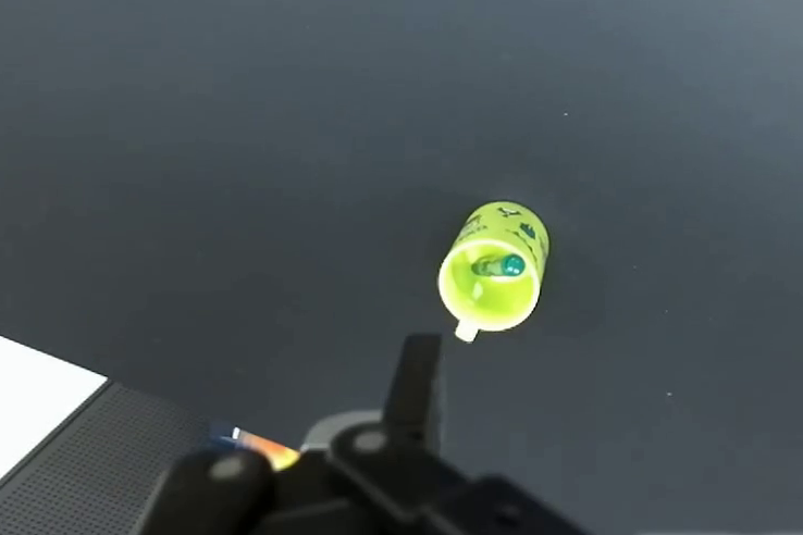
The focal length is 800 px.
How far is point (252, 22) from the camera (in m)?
0.70
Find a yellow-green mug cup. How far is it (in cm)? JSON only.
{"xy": [492, 302], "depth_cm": 71.7}
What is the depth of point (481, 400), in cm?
85.2
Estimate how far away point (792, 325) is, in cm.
76.2
